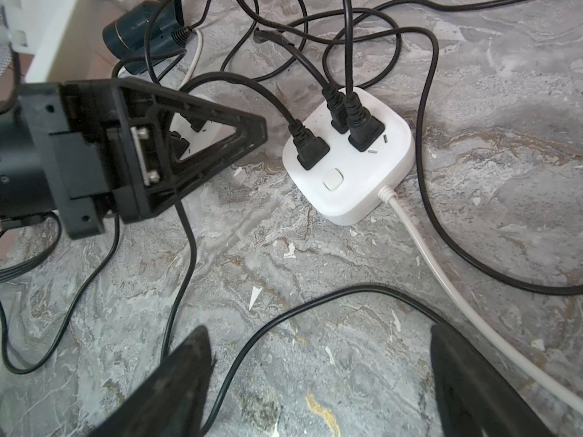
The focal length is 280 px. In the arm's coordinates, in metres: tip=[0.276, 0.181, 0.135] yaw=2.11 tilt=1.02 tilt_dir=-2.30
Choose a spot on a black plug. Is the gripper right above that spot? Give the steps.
Black plug: at (311, 147)
Spot straight below the gripper: (402, 342)
Error right in the image ≈ -0.047 m
Error up in the image ≈ 0.132 m
Image right, in the arm's axes = (cos(yaw), sin(yaw)) = (cos(2.11), sin(2.11)) = (-0.513, 0.858)
Image up, in the arm's axes = (-sin(yaw), cos(yaw)) = (-0.858, -0.513)
Move = error right × image right + error up × image up = -0.047 × (-0.513, 0.858) + 0.132 × (-0.858, -0.513) = (-0.089, -0.108) m
New position = tip + move = (0.276, 0.181) + (-0.089, -0.108) = (0.187, 0.073) m
Distance to move = √((-0.089)² + (-0.108)²) = 0.140 m
Lined up (within 0.02 m)? 0.140 ≥ 0.02, so no
